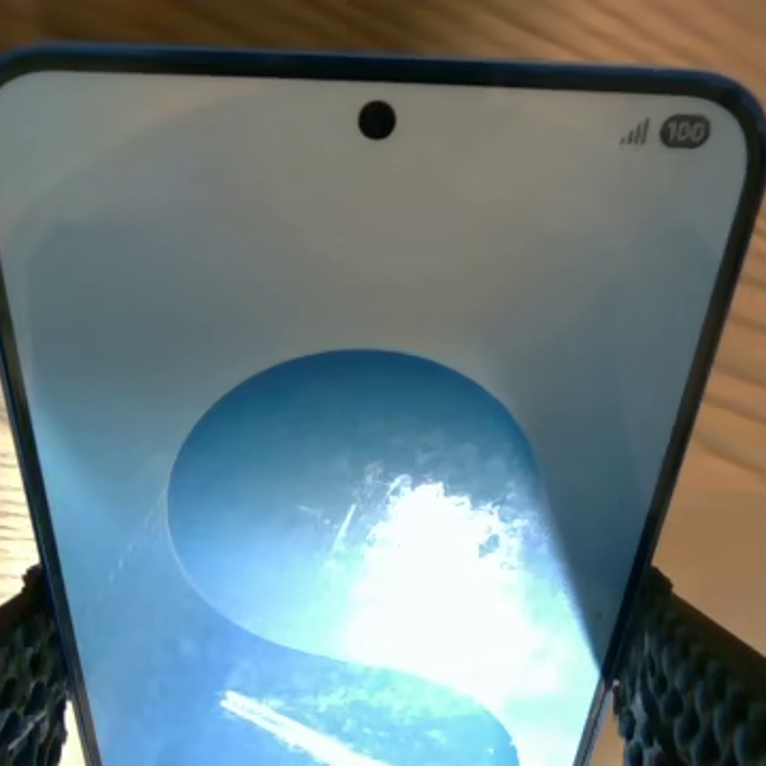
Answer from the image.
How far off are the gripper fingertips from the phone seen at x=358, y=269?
roughly 5.3 cm
